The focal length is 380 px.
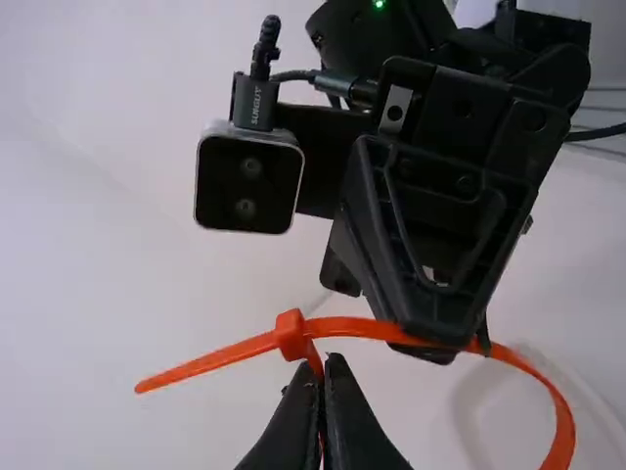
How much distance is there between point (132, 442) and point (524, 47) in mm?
562

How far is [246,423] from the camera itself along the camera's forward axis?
2.043 ft

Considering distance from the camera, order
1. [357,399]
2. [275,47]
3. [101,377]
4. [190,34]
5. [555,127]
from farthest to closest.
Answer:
[190,34] → [101,377] → [275,47] → [555,127] → [357,399]

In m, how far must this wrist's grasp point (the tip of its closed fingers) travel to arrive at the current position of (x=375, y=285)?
0.03

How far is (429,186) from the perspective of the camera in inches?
5.36

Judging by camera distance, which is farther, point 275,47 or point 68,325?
point 68,325

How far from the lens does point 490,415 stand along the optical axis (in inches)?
17.61

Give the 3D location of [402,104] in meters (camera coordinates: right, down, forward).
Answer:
(0.031, -0.052, 0.147)

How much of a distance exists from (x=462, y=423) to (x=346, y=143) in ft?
1.35

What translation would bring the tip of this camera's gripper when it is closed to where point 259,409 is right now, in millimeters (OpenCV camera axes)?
(-109, 265, 572)

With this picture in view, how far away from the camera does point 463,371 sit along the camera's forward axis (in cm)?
47.5

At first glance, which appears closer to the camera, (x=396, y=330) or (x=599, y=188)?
(x=396, y=330)

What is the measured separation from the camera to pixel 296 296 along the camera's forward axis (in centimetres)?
102.5

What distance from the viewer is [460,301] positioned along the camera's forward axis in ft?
0.30

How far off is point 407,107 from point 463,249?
2.29 inches

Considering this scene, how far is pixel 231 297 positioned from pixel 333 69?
28.96 inches

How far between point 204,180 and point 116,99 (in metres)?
0.83

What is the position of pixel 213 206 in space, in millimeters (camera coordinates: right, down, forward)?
(-44, -13, 157)

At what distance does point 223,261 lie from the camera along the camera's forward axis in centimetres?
97.3

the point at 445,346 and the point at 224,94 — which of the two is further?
the point at 224,94

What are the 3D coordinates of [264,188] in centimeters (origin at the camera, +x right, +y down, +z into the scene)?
(-2.3, -2.1, 15.8)

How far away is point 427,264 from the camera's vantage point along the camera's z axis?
0.14 metres

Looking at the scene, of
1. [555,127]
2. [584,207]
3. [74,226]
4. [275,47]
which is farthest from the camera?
[74,226]

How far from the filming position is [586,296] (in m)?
0.46

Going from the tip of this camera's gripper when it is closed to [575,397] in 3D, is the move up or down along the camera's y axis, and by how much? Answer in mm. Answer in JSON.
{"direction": "down", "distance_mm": 128}

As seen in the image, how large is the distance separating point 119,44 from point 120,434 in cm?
73.6

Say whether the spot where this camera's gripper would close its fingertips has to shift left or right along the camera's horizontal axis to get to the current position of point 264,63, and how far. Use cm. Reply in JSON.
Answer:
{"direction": "left", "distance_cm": 2.2}
